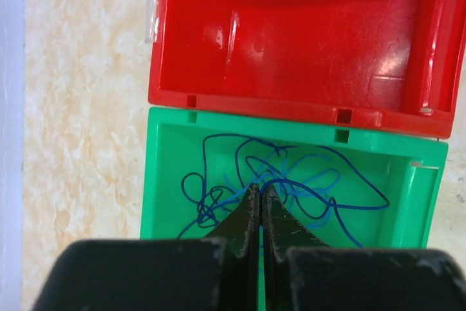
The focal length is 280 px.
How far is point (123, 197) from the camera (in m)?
0.30
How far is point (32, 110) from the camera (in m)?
0.35
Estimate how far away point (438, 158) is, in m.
0.16
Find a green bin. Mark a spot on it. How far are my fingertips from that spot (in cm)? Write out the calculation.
Where the fingertips would meet: at (262, 192), depth ≈ 14.9 cm
Green bin: at (167, 162), depth ≈ 19.1 cm
Forward = object depth - fingertip depth = 19.1 - 14.9 = 4.2 cm
Right of the fingertips ≈ -6.5 cm
Down from the fingertips ≈ -1.4 cm
Total distance = √(forward² + right² + down²) = √(4.2² + (-6.5)² + (-1.4)²) = 7.9 cm
